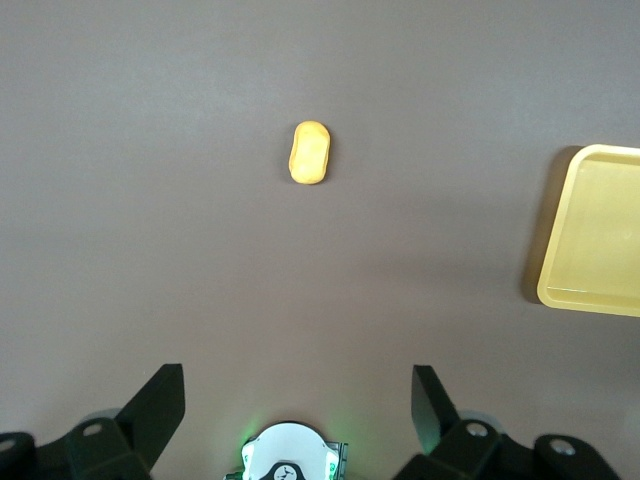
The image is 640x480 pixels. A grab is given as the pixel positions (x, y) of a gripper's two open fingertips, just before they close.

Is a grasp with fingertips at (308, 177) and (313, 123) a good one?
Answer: No

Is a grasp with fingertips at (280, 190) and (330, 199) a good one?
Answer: No

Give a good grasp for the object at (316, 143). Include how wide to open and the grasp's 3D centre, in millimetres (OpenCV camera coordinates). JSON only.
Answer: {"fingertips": [[286, 149], [334, 156]], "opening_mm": 76, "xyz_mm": [-19, -141, 600]}

